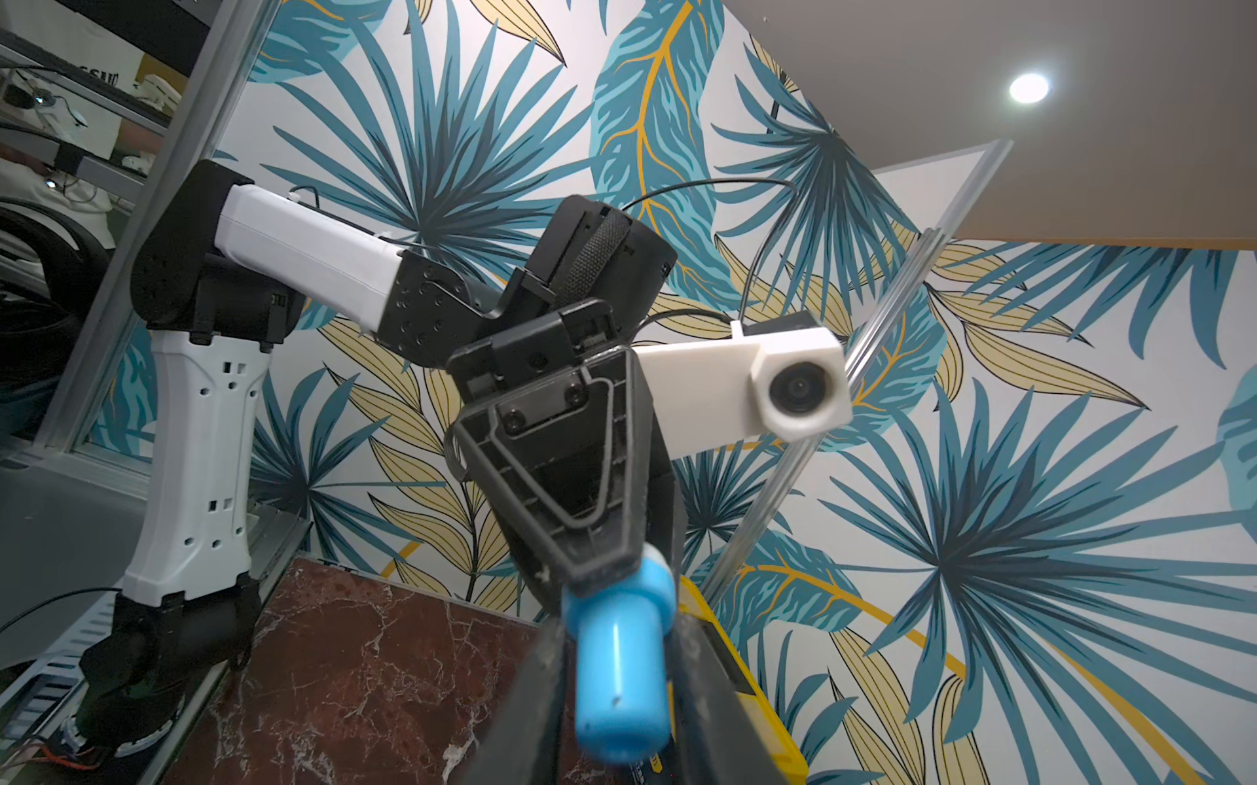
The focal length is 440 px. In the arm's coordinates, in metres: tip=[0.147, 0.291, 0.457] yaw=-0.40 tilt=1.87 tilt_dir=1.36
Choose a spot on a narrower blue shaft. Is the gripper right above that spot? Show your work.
Narrower blue shaft: pixel (615, 666)
Where the gripper would land: (621, 637)
Gap right in the image: about -0.004 m
Gap up in the image: about -0.015 m
Image right, in the arm's axes = (cos(yaw), sin(yaw)) = (cos(-0.40), sin(-0.40)) = (0.921, -0.389)
Image up, in the arm's axes = (-sin(yaw), cos(yaw)) = (0.389, 0.921)
Move = gap right * image right + gap up * image up = -0.004 * (0.921, -0.389) + (-0.015) * (0.389, 0.921) = (-0.010, -0.012) m
Target = tip + move = (0.147, 0.291) + (-0.010, -0.012) = (0.137, 0.279) m
Length of the move = sqrt((-0.010)^2 + (-0.012)^2) = 0.016 m
Lined up (within 0.02 m)? 0.016 < 0.02, so yes
